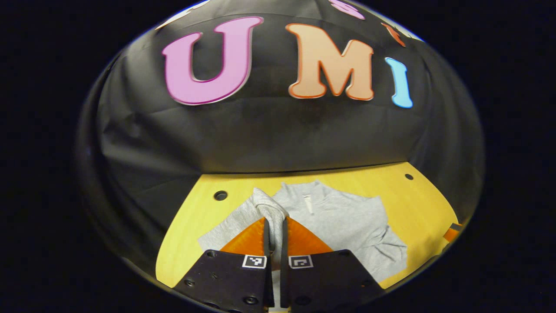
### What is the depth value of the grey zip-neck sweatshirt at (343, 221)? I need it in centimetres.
29.6 cm

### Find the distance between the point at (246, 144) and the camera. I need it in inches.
17.3 in

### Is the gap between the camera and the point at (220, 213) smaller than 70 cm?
yes

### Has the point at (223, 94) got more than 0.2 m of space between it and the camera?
yes

